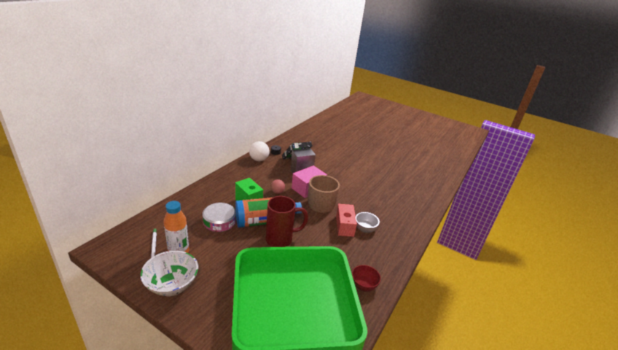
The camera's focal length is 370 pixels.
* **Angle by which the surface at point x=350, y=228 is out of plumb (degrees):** 0 deg
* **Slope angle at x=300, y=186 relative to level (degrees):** 90 deg
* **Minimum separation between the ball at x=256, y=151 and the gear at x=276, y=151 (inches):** 1.2 inches
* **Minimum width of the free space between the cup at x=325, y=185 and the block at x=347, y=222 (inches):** 0.8 inches
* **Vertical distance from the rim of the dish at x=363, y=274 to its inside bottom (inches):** 1.0 inches
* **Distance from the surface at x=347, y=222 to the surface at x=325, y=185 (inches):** 6.8 inches
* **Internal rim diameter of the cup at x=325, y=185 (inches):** 3.1 inches
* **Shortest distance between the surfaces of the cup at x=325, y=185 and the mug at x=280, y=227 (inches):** 4.2 inches
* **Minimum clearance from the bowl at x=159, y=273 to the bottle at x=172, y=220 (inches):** 0.9 inches
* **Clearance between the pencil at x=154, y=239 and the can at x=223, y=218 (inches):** 4.5 inches
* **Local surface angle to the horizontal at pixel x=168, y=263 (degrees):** 58 deg
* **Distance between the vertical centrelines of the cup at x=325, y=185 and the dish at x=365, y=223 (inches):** 5.9 inches
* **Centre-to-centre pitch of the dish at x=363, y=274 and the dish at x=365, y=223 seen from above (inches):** 8.0 inches
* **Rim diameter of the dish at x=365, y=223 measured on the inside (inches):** 2.4 inches
